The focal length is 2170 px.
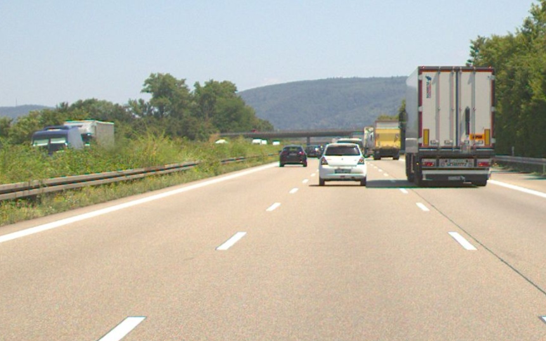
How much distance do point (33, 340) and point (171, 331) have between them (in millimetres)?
1274

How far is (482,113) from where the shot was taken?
71657 millimetres

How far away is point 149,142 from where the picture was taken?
239 feet

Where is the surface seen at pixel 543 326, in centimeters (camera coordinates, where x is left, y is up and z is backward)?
(-224, -128, -1791)

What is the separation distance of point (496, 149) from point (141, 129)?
38.7 ft

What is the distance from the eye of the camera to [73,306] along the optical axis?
66.0ft

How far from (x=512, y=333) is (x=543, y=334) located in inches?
9.9

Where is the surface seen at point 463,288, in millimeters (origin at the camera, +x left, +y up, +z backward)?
(-1954, -1206, -22260)

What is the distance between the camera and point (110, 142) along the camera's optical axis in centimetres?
6851

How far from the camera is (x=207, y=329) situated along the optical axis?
1761cm

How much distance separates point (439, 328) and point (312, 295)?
3579mm

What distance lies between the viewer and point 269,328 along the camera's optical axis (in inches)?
695

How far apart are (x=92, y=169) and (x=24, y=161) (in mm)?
11283

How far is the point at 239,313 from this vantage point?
63.1ft

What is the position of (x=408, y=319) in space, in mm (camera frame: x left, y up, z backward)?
(-1149, -1260, -18471)

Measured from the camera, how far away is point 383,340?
16.7 m

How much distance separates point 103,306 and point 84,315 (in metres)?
0.85

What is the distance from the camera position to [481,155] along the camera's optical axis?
71655 mm
